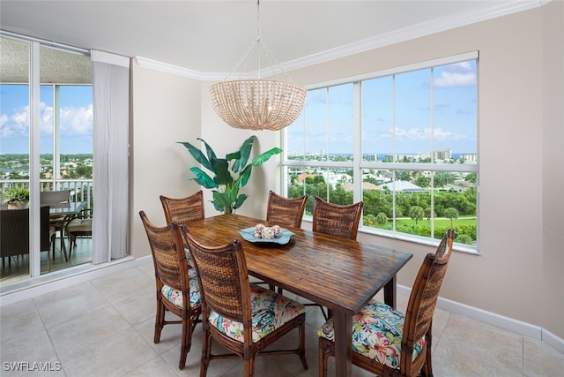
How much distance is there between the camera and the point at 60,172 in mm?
3320

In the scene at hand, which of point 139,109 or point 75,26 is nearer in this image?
point 75,26

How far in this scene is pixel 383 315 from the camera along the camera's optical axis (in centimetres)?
162

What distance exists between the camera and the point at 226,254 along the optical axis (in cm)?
141

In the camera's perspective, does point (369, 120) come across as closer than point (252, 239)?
No

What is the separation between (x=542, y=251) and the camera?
2.16 m

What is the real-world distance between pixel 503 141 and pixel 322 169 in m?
1.93

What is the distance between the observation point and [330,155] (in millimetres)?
3578

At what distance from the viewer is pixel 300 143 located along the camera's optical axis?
3930 mm

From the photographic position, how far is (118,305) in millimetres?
2736

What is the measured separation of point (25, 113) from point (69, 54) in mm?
883

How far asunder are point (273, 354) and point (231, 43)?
3103 mm

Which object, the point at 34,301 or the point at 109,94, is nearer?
the point at 34,301

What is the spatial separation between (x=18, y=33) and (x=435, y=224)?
474 centimetres

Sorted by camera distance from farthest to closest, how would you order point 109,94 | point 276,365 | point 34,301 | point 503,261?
point 109,94 > point 34,301 > point 503,261 > point 276,365

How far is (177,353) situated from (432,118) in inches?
122

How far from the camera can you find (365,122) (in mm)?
3221

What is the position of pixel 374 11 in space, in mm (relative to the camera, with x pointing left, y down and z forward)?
(-810, -1550, 2406)

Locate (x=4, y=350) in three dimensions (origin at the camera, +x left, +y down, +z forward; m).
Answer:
(2.11, 1.23, 2.09)

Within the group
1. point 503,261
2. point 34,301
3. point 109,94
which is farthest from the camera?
point 109,94

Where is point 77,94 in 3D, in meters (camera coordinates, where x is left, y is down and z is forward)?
(2.55, -1.17, 3.43)

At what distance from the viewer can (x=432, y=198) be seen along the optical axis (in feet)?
9.27

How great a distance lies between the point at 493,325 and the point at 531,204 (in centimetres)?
109
